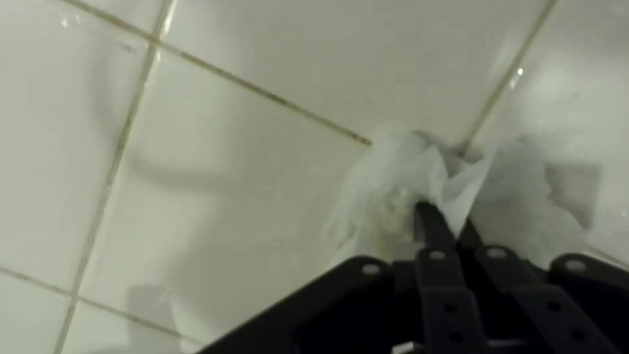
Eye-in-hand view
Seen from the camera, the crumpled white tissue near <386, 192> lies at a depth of 17 cm.
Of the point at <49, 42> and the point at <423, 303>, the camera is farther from the point at <49, 42>.
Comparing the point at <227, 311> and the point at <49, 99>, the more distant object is the point at <227, 311>.
